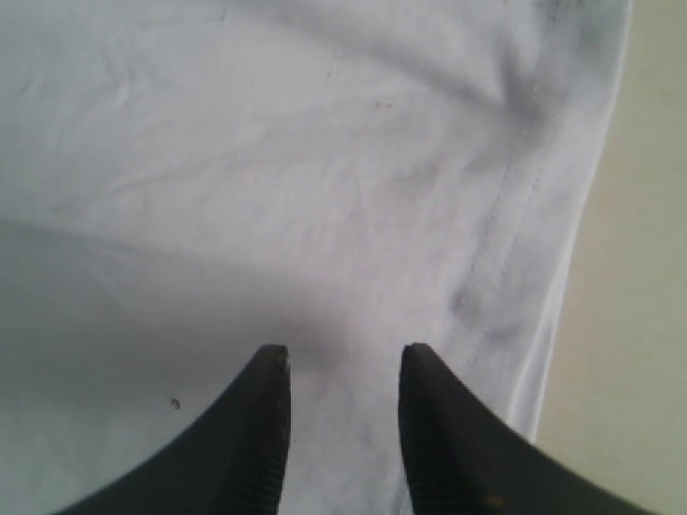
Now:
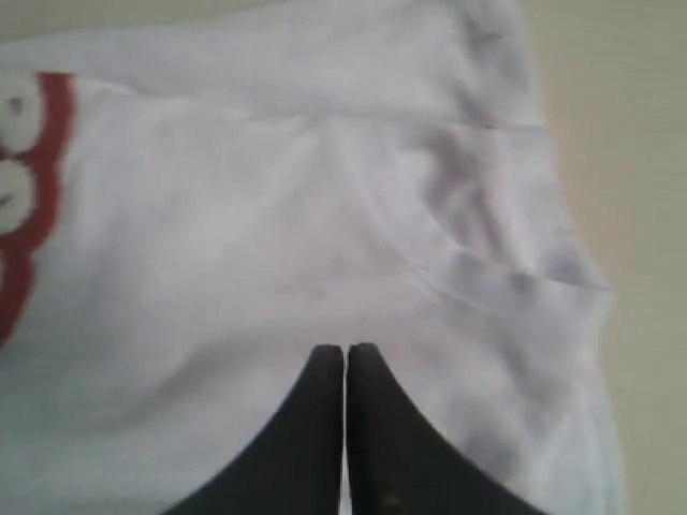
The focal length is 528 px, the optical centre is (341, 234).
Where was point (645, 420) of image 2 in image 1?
out of view
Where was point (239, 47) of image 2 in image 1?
out of view
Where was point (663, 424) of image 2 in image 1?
out of view
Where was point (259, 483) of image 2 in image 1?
on the gripper
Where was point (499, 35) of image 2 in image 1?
out of view
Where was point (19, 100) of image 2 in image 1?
out of view
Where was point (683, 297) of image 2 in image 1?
out of view
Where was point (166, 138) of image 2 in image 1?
out of view
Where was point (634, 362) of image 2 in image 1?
out of view
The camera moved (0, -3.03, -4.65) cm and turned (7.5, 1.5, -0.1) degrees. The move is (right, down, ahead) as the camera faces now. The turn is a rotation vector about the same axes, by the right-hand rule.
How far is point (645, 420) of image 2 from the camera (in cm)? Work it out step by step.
Match in image 1: out of view, so can't triangulate
Depth by eye ≈ 18.9 cm
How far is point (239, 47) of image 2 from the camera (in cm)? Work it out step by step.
Match in image 1: out of view, so can't triangulate
Depth by eye ≈ 25.7 cm
